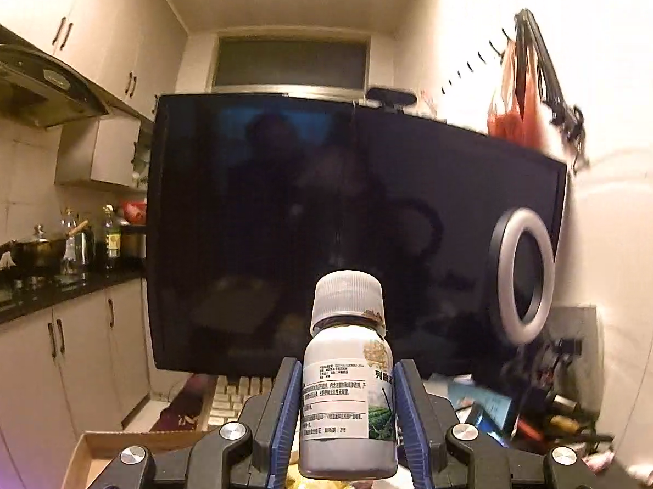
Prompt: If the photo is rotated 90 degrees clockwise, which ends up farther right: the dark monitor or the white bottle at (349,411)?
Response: the dark monitor

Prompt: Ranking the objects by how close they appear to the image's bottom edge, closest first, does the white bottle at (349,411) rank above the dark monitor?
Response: yes

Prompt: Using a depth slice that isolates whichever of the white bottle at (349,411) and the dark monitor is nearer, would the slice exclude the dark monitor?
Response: yes

